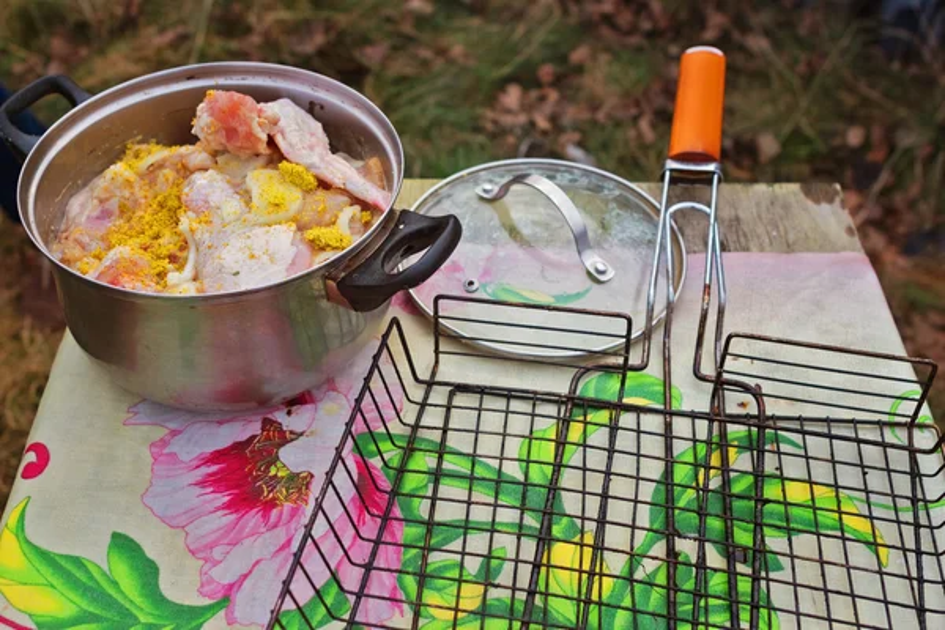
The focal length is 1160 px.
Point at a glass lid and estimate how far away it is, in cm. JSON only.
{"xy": [545, 251], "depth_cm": 91.8}
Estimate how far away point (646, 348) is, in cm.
83.7
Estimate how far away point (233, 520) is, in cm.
76.3
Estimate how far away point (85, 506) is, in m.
0.77
